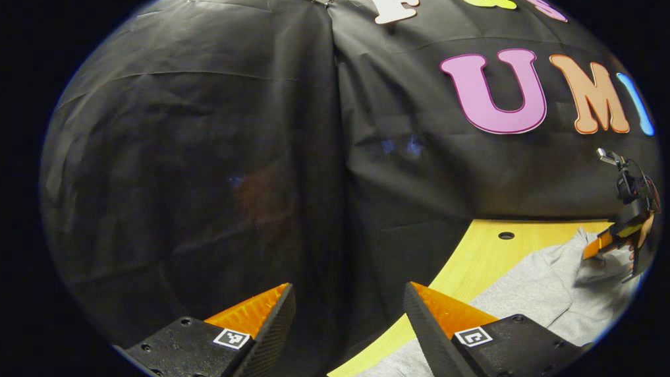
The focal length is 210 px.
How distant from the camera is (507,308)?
0.736 ft

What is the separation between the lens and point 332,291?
0.576 metres

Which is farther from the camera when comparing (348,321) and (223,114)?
(348,321)

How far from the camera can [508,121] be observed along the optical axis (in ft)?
1.484

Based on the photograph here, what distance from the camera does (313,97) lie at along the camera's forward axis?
58.5 cm

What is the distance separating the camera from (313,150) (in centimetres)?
57.2

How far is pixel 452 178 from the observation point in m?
0.644

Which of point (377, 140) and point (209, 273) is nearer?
point (209, 273)

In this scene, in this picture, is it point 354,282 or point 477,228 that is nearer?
point 477,228

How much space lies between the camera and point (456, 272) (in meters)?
0.407

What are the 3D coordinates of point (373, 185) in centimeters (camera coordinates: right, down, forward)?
(14.0, -1.2, 75.0)

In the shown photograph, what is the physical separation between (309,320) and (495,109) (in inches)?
35.62

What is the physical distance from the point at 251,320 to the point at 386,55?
88.9cm

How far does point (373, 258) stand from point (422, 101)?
0.713m

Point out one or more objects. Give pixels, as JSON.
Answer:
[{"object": "sweatshirt", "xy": [539, 285]}]

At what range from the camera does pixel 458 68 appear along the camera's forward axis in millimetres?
503

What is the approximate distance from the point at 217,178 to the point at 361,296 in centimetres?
72.1

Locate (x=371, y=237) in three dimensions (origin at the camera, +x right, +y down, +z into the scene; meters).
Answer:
(0.141, 0.219, 0.800)
